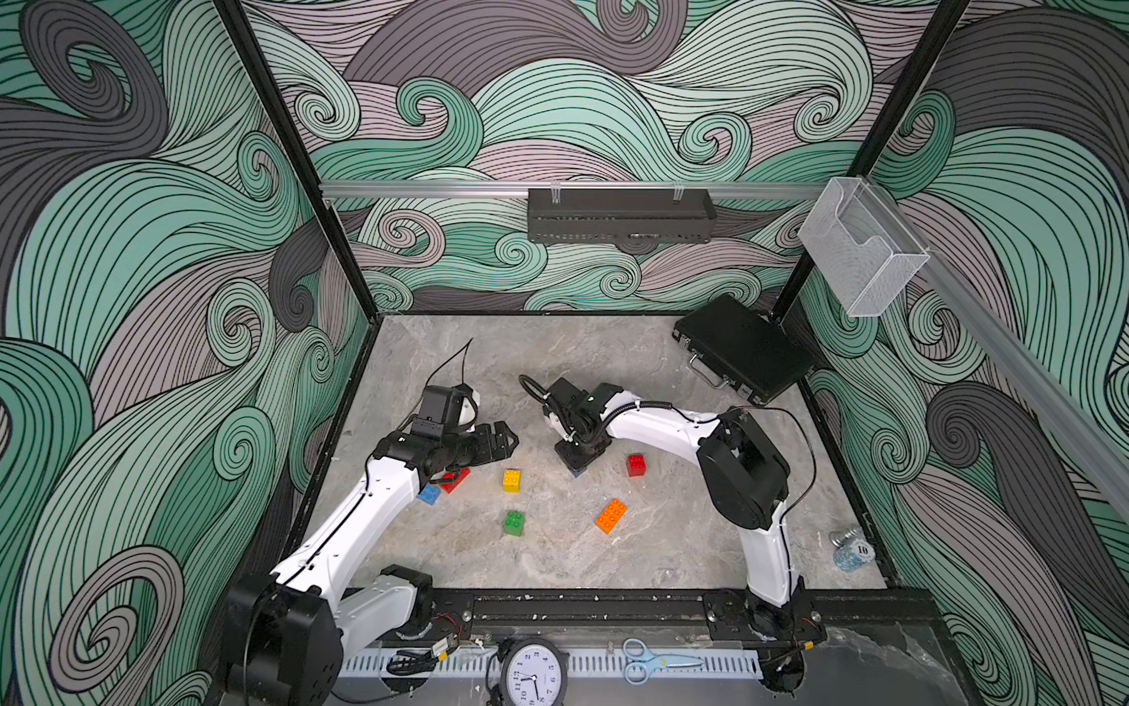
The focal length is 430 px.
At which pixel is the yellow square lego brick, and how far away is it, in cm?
(512, 479), 88.0 cm
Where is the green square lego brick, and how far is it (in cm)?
(514, 522), 82.2 cm
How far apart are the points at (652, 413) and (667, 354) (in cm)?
56.7
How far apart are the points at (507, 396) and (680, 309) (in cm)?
58.5
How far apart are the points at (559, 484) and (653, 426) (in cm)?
39.1
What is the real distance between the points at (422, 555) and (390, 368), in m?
0.490
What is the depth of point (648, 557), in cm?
82.2
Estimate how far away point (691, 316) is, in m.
1.153
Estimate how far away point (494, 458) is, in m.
0.724
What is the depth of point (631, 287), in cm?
122.9
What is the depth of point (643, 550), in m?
0.829
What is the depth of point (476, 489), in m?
0.912
